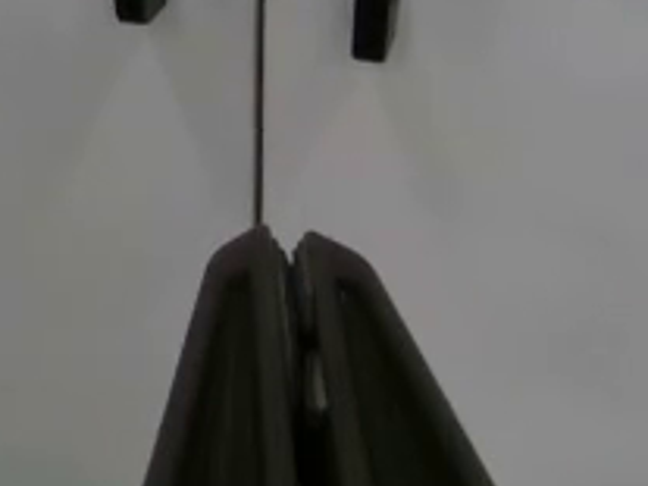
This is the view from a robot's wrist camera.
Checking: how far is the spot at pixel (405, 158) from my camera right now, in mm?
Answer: 381 millimeters.
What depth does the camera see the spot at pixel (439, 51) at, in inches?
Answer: 14.0 inches.
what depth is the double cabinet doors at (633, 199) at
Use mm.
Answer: 374 millimeters.
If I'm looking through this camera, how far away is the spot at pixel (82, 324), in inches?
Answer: 18.1 inches.
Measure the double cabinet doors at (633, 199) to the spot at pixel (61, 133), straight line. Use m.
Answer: 0.217 meters.
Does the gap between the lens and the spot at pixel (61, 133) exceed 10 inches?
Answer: Yes.
